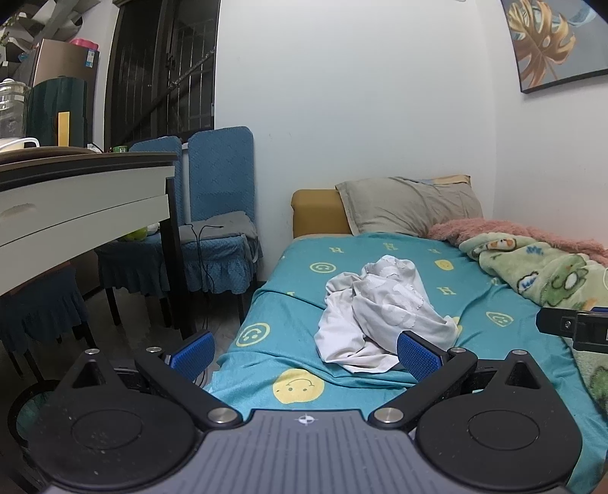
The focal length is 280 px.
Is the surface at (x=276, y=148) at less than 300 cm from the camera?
yes
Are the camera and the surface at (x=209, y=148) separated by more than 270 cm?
no
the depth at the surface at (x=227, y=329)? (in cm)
121.1 cm
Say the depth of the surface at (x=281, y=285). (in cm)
72.0 cm
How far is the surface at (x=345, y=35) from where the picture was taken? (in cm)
109.8 cm
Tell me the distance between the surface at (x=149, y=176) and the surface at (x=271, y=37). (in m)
1.108 m
